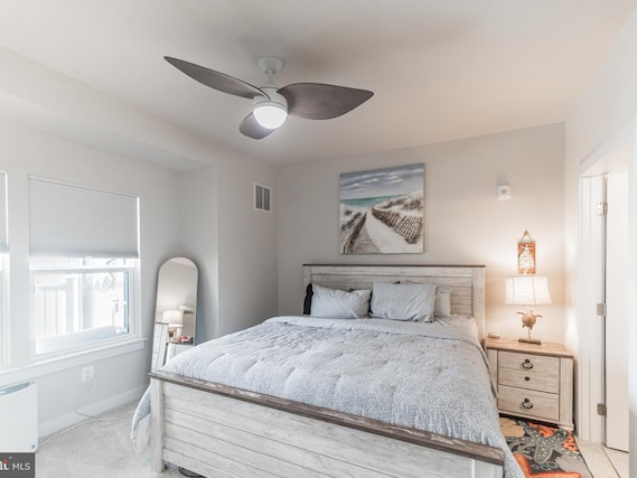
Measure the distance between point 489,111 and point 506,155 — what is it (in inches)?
27.0

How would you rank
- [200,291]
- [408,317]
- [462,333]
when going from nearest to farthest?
[462,333]
[408,317]
[200,291]

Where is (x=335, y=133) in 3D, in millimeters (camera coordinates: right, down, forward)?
(164, -1029, 3275)

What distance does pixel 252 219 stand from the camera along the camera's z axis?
405 centimetres

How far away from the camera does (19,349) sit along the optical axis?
7.88ft

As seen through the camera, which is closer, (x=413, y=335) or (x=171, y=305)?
(x=413, y=335)

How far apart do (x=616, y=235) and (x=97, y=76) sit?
145 inches

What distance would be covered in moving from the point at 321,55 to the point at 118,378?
322cm

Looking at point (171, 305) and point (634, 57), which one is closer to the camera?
point (634, 57)

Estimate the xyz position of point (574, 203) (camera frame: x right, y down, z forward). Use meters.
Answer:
(2.05, -0.29, 2.70)

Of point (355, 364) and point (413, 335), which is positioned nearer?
point (355, 364)

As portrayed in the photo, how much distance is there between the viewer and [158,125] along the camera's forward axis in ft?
9.39

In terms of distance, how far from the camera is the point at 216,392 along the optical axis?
187 cm

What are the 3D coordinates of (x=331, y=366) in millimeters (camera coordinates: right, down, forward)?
(74, 701, 1841)

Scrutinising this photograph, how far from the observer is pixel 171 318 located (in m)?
3.36

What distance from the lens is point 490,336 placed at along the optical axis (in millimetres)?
3145

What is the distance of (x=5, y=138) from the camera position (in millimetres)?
2348

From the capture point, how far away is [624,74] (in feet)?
5.80

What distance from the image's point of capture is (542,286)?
9.30 feet

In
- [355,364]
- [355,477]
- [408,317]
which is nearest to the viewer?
[355,477]

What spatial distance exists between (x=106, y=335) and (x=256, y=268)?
5.44 ft

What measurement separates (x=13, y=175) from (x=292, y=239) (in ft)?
9.07

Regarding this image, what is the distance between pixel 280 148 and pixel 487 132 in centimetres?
211
